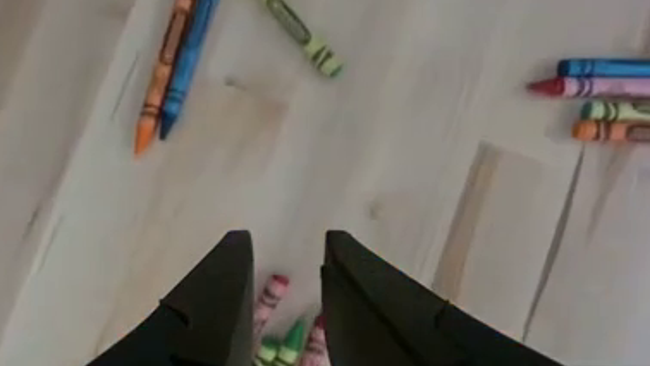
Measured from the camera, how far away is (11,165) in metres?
0.253

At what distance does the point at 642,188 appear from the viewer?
0.268 m

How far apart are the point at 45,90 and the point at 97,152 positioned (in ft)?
0.135

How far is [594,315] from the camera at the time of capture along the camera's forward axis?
262 mm

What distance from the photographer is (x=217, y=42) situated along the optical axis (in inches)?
10.34

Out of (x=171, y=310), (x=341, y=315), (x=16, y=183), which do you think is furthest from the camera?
(x=16, y=183)

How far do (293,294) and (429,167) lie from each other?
0.277 feet

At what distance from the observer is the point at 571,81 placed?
0.865ft

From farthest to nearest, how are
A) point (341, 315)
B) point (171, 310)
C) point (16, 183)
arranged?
point (16, 183) → point (341, 315) → point (171, 310)

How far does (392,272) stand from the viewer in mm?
90

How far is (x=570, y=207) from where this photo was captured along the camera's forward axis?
10.46 inches

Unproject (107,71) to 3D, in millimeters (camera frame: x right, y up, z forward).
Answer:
(-105, 54, 259)

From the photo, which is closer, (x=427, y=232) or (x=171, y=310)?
(x=171, y=310)

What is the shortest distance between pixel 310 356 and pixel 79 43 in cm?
18.4

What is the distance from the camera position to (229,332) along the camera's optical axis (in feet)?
0.219

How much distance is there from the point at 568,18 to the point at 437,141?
0.274 feet

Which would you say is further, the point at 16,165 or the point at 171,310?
the point at 16,165

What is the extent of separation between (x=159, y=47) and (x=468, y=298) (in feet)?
0.603

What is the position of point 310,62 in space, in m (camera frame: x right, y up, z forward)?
(-0.008, 0.057, 0.264)

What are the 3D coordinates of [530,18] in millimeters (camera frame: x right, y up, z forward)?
(94, 76, 271)

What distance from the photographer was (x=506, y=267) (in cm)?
26.2

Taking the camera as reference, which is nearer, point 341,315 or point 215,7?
point 341,315

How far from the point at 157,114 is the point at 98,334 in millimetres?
106
